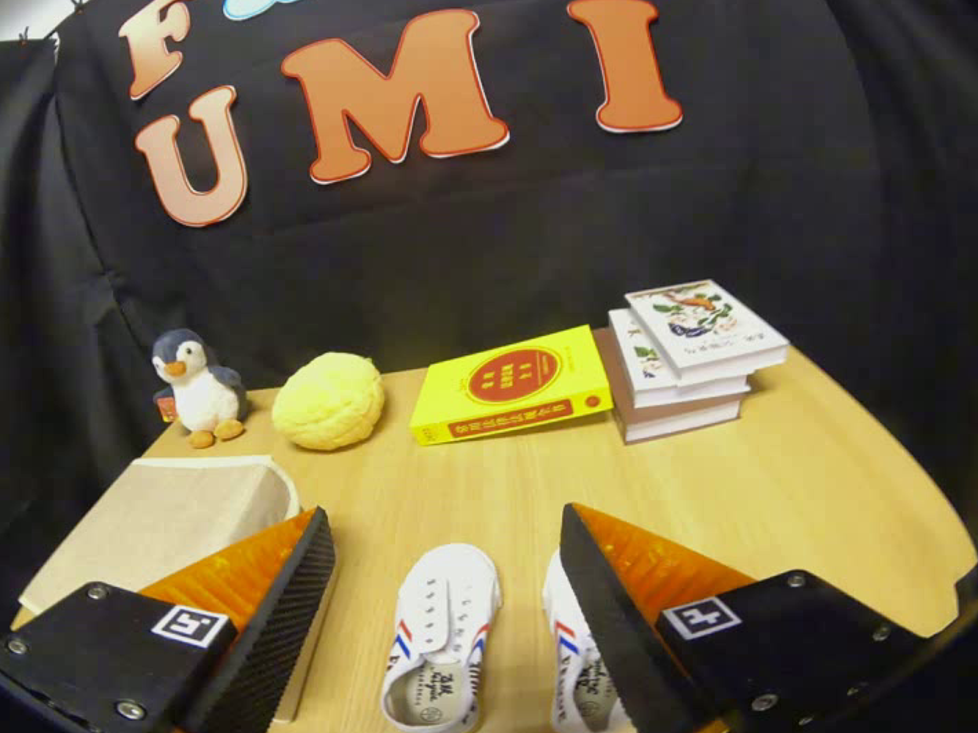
1. A vertical line starts at the photo's centre and slides sideways. To cross the toy penguin before reaching a side edge, which way should it slide, left or right?
A: left
B: right
A
2. After a quarter turn to the left, which edge would the toy penguin be closer to, the top or bottom?
A: bottom
B: top
A
3. Which side of the yellow book is the inner side, facing the yellow knobbly ball, in the image, right or left?
A: left
B: right
A
4. From the camera, which is not to the left of the other, the yellow knobbly ball or the yellow book?
A: the yellow book
B: the yellow knobbly ball
A
